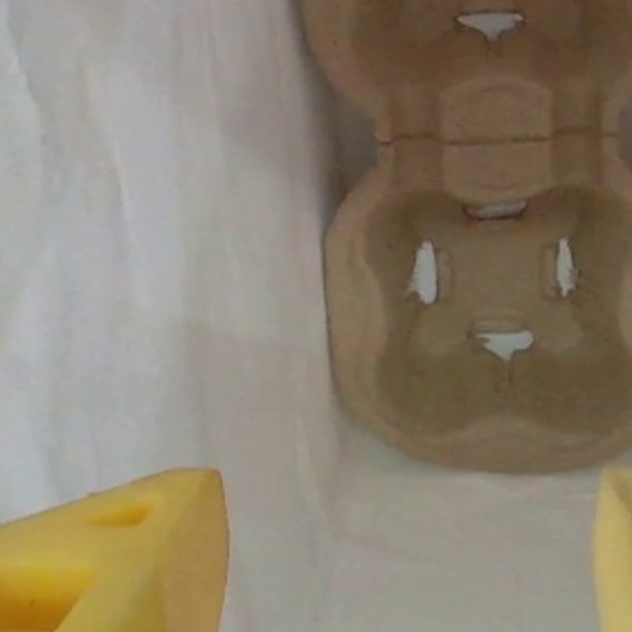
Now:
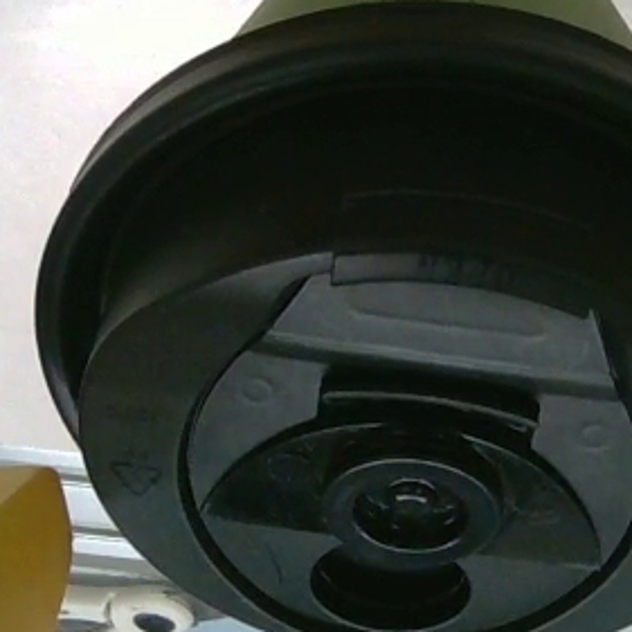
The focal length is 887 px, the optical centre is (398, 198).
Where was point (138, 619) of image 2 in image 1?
out of view
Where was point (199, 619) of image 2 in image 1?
out of view
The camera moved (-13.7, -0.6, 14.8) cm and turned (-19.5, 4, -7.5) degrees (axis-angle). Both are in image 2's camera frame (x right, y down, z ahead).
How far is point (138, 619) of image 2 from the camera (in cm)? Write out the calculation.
Same point in image 1: out of view, so can't triangulate
Depth ≈ 32.5 cm
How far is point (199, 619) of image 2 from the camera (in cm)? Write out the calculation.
Same point in image 1: out of view, so can't triangulate
Depth ≈ 32.7 cm
